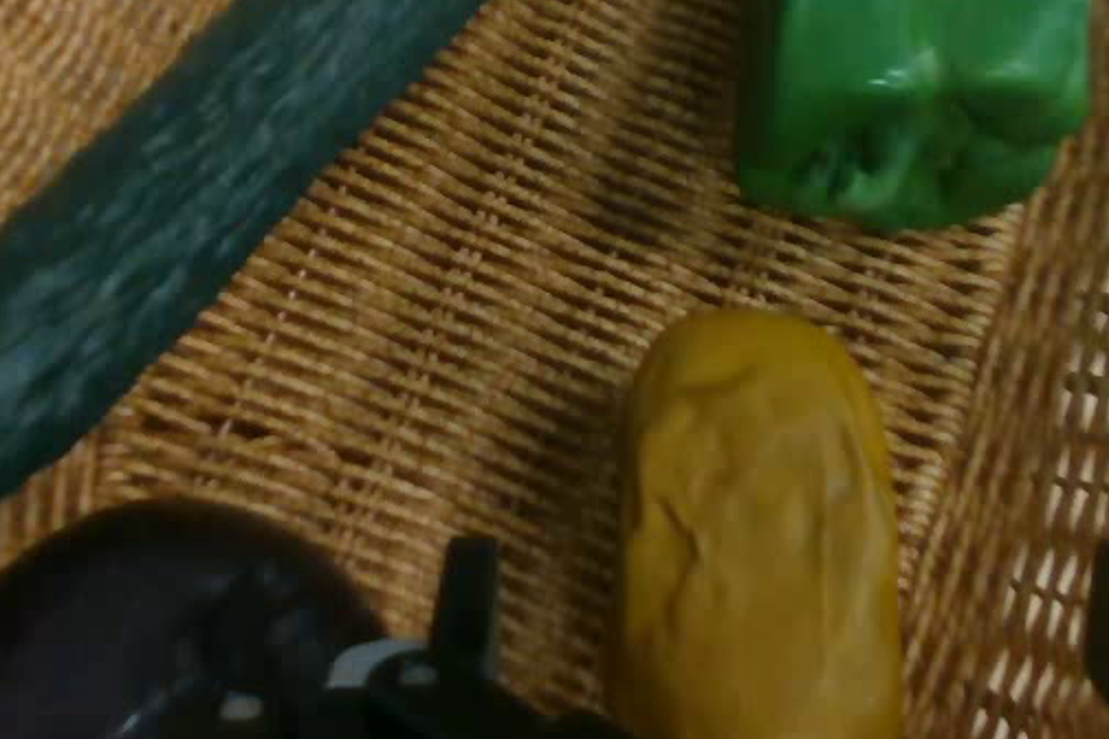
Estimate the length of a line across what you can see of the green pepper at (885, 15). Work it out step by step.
Physical span ≈ 6.4 cm
Endpoints: (747, 15), (1088, 15)
Span in the image = 1088 - 747 = 341 px
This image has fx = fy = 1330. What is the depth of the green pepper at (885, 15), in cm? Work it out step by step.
Depth = focal length × physical span / span in the image = 1330 × 6.4 / 341 = 25.0 cm
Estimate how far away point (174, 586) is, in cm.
21.2
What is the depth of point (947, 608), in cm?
27.2
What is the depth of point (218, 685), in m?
0.20
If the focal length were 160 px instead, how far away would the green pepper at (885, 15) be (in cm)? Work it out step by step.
Depth = focal length × physical span / span in the image = 160 × 6.4 / 341 = 3.0 cm
